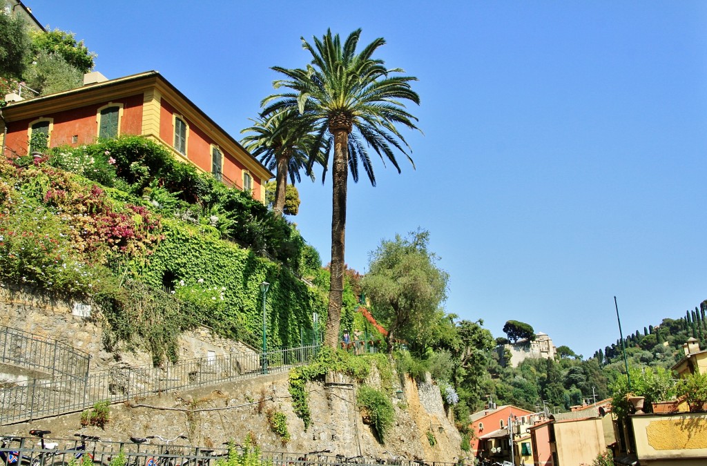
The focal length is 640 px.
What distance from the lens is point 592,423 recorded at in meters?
33.6

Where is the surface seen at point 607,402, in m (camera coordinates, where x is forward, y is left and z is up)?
(46.03, -18.14, -12.15)

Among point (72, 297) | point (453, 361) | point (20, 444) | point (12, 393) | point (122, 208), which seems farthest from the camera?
point (453, 361)

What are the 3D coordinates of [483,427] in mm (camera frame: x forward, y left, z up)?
(72750, -14708, -22004)

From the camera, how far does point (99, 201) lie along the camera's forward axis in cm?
1948

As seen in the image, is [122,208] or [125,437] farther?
[122,208]

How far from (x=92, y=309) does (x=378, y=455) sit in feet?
35.5

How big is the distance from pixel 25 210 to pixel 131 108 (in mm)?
9660

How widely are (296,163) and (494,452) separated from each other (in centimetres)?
3871

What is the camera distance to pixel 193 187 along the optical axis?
84.2 ft

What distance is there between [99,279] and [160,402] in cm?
451

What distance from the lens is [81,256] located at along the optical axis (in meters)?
17.8

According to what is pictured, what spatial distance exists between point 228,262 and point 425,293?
10502mm

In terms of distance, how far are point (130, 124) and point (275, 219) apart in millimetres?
7335

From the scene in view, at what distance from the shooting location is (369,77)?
2473cm

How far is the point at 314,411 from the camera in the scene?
65.6 ft

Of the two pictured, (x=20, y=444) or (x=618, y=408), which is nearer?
(x=20, y=444)

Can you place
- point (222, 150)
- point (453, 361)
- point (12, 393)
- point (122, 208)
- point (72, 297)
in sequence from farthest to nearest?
point (453, 361)
point (222, 150)
point (122, 208)
point (72, 297)
point (12, 393)

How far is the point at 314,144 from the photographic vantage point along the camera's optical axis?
2650cm

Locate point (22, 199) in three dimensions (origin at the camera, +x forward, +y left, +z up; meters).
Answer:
(17.67, 9.09, 0.93)

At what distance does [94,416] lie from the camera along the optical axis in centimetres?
1282

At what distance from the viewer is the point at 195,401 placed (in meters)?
15.5

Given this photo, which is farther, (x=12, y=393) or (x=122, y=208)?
(x=122, y=208)
